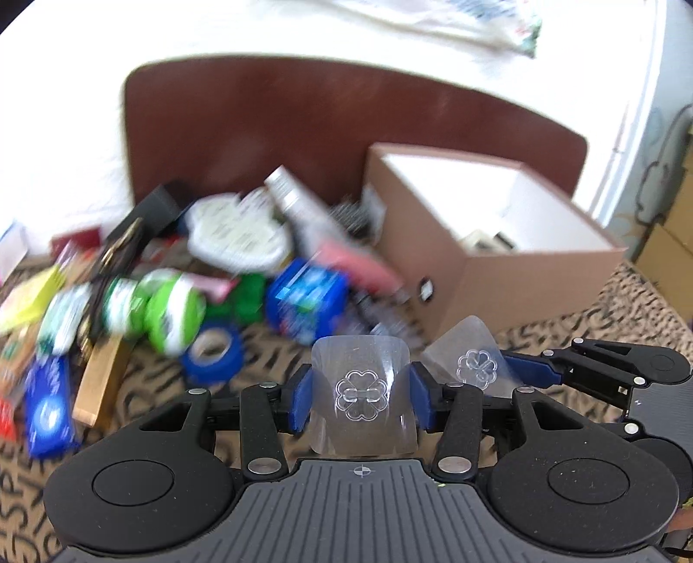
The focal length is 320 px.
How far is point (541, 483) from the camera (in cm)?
4.9
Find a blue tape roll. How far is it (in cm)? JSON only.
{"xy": [215, 351], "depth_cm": 25.9}
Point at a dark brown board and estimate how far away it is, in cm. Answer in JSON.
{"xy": [303, 126], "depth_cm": 39.2}
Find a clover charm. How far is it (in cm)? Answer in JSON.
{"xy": [362, 394], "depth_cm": 12.8}
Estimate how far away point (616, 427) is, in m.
0.105
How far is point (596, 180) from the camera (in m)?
0.689
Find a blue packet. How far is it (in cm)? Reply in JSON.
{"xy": [308, 299], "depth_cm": 26.9}
